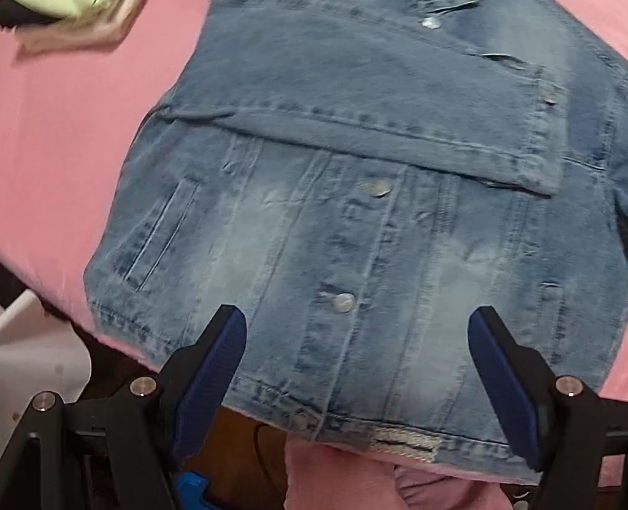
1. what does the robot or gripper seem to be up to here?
it looks like it's folding a denim jacket laid out on a pink surface.
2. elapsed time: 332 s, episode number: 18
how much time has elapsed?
332 seconds have elapsed.
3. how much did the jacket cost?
can't tell from a photo.
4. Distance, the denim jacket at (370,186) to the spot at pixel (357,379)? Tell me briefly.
Best guess: 19.6 cm.
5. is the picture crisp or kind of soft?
it's a bit soft and grainy, but the main things are still easy to make out.
